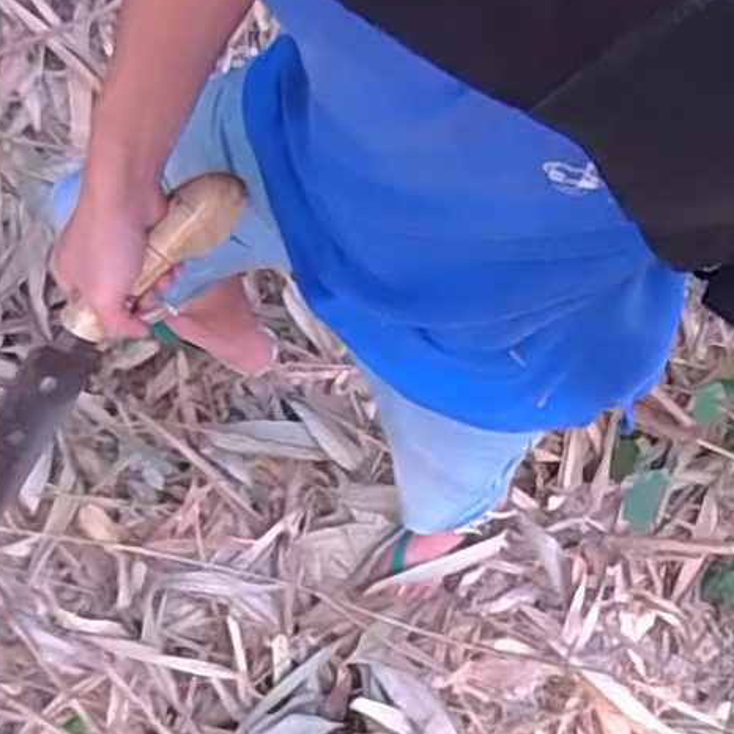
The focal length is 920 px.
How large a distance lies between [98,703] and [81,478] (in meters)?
0.353

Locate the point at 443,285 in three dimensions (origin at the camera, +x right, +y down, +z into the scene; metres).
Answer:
(0.041, -0.044, 0.494)

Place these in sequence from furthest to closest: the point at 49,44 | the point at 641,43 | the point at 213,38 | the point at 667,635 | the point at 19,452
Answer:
the point at 667,635 > the point at 49,44 > the point at 19,452 > the point at 213,38 > the point at 641,43

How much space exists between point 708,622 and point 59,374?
1.207m

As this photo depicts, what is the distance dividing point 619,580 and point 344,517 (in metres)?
0.425

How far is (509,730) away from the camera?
141.2 cm

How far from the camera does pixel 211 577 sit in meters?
1.377

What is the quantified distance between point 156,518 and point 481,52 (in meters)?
1.222

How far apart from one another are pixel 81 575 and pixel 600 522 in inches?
31.01

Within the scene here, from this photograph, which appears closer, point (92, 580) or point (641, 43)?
point (641, 43)

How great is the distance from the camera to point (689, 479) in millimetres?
1383

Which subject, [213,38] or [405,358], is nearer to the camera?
[213,38]

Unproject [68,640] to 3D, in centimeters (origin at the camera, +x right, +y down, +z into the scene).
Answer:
(-43.9, 40.2, 136.3)

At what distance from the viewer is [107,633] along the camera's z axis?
1.373 m

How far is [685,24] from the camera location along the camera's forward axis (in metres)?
0.203

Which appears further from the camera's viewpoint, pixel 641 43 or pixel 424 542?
pixel 424 542

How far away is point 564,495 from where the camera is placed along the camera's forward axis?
1.398m

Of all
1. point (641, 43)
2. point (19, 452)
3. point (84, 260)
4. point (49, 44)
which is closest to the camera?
point (641, 43)

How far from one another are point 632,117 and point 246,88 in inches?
20.58

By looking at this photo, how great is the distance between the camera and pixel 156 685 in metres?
1.398

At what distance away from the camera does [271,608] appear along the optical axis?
1384 mm

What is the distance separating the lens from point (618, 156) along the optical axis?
0.251 metres

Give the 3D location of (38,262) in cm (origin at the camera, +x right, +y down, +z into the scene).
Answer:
(-46.7, -14.9, 131.7)
